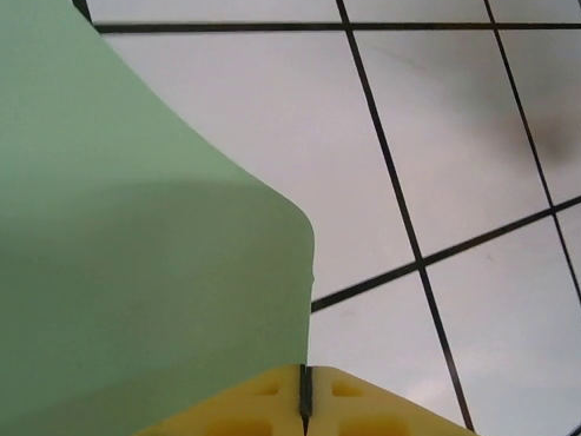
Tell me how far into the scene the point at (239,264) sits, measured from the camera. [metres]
About 0.147m.
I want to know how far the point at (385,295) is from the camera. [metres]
That's 0.173m.
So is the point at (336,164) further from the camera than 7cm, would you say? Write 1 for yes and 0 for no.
1
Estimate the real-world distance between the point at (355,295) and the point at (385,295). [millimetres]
It's about 14mm.
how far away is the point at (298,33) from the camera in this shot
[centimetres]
I'd say 17.6cm.
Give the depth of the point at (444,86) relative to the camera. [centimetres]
Around 21.1cm.
